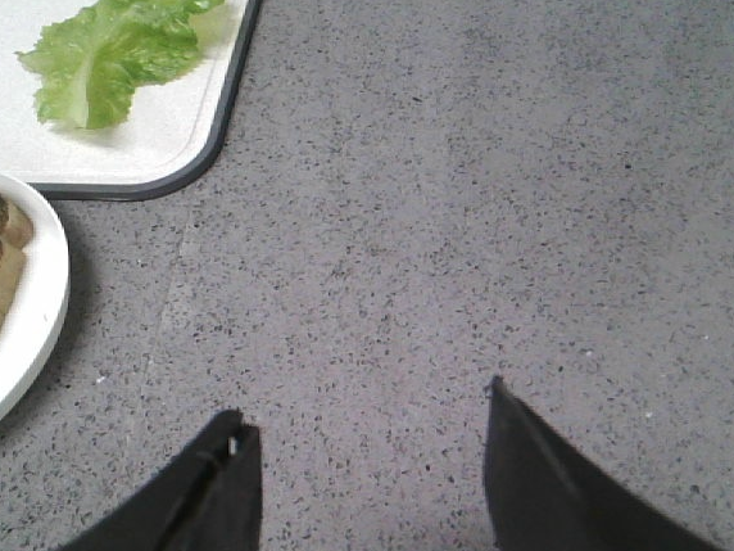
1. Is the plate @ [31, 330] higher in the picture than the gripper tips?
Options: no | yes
yes
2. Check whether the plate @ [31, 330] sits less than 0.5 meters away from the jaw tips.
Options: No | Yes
Yes
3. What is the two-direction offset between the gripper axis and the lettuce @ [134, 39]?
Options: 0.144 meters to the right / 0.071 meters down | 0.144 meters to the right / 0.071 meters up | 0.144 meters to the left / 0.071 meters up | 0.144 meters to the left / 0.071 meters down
0.144 meters to the left / 0.071 meters up
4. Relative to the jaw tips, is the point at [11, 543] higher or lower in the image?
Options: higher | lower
lower
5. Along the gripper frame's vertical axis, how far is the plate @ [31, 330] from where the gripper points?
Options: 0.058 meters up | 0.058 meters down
0.058 meters down
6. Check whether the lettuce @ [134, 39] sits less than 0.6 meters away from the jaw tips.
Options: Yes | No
Yes
